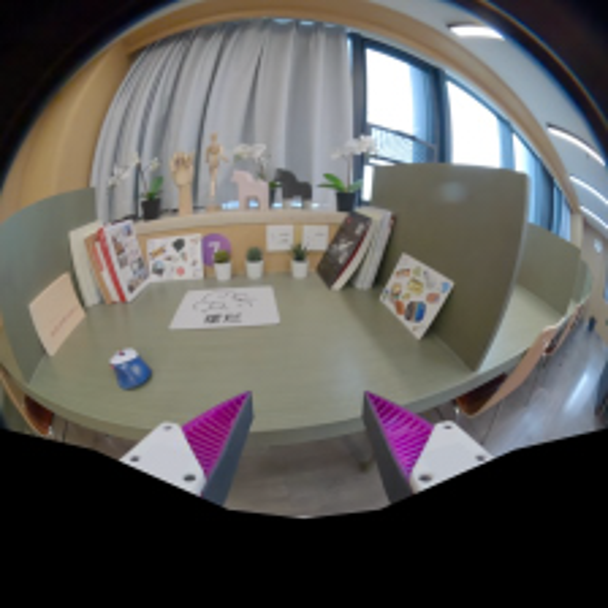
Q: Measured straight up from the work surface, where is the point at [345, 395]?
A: 0.0 centimetres
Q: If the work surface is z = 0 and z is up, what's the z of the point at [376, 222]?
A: 21.2 centimetres
